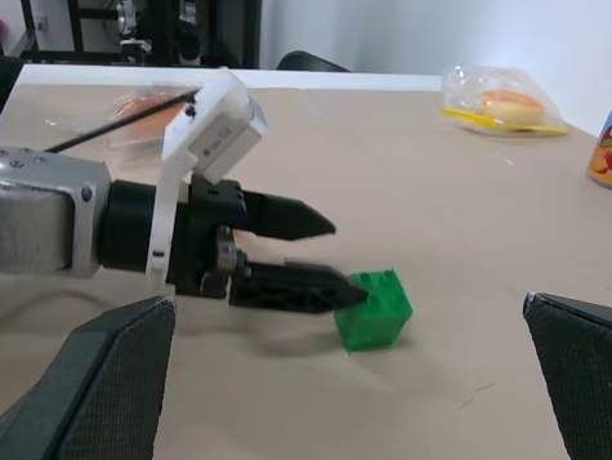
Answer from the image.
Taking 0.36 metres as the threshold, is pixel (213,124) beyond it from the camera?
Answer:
No
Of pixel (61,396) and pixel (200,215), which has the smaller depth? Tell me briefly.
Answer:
Comparing pixel (61,396) with pixel (200,215), the nearer to the camera is pixel (61,396).
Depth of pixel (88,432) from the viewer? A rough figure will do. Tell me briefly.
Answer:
The z-distance from the camera to pixel (88,432) is 0.06 metres.
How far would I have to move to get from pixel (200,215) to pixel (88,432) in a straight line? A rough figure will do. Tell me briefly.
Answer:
As the crow flies, pixel (200,215) to pixel (88,432) is 0.19 metres.
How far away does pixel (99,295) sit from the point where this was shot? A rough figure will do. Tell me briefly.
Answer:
Seen from the camera, pixel (99,295) lies at a depth of 0.30 metres.
